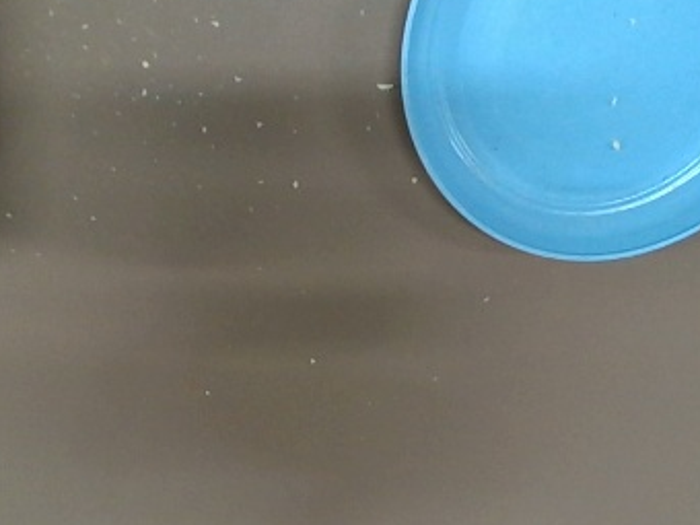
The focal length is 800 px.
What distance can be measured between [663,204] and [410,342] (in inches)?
6.05

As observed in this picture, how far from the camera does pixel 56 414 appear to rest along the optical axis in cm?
48.1

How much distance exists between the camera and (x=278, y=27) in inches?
15.63

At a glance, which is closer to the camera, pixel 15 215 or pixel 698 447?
pixel 15 215

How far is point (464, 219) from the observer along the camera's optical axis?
436 mm

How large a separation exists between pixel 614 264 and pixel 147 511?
1.082 ft

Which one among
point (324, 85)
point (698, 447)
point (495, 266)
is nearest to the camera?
point (324, 85)

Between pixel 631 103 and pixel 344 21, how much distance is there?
0.482 ft

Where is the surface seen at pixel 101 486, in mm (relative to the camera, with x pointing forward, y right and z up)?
(503, -162, -146)

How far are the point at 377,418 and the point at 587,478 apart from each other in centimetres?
14.2

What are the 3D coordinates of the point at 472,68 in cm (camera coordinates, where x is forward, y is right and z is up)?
(40.1, 5.9, 9.3)

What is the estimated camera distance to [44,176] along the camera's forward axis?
422 mm

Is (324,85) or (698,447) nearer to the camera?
(324,85)

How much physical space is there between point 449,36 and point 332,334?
17.4 centimetres

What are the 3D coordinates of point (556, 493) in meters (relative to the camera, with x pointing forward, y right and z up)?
(0.506, 0.133, -0.148)

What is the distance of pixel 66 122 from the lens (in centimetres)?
41.2

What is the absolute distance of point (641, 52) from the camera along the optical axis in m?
0.400

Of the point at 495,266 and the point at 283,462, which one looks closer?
the point at 495,266

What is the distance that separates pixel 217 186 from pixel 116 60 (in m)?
0.079

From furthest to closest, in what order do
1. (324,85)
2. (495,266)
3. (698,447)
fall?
(698,447) → (495,266) → (324,85)

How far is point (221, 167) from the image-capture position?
0.423m

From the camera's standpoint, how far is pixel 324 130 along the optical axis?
417mm

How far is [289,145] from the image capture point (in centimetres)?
41.9
